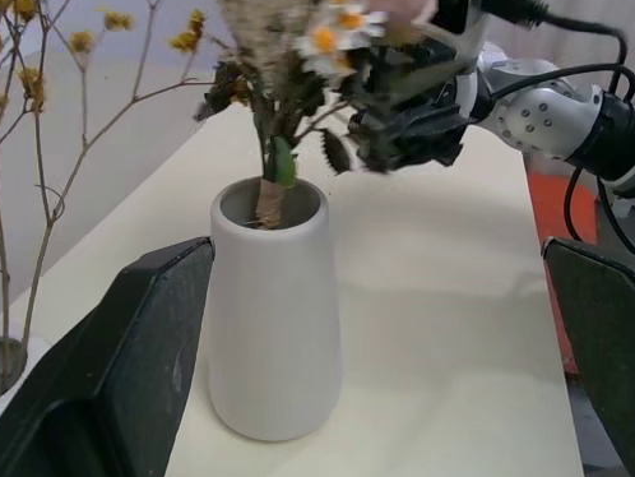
Is the surface at <403, 462> less than 0.4m out from the lens? Yes or no? Answer: yes
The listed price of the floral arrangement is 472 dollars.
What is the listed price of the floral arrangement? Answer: 472 dollars
Tell me how far into the scene the point at <273, 319> sits, measured from the camera. Answer: approx. 0.248m
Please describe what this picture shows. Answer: The picture shows a robotic gripper positioned around a pale vase into which a bunch of flowers is being held by another robotic arm, all above a white table.
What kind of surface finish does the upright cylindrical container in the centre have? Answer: It has a plain, smooth surface with a matte appearance.
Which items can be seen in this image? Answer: A pale vase, a bunch of flowers, thin stems with small yellow blooms, a white table, dark gripper fingers, and a robotic arm with black cables are visible.
